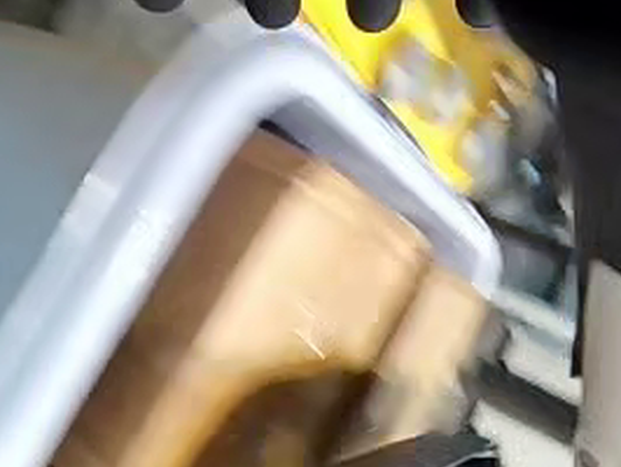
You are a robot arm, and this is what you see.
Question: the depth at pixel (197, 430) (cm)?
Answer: Around 28.2 cm.

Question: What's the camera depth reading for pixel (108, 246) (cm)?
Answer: Around 25.9 cm.

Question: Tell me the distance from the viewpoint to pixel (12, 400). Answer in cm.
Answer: Around 25.8 cm.

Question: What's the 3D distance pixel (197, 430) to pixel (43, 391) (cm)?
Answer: Around 5.9 cm.

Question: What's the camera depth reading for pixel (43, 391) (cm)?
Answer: Around 25.6 cm.

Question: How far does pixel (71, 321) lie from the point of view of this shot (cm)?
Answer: Around 25.8 cm.

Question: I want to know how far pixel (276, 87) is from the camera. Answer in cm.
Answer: Around 27.6 cm.

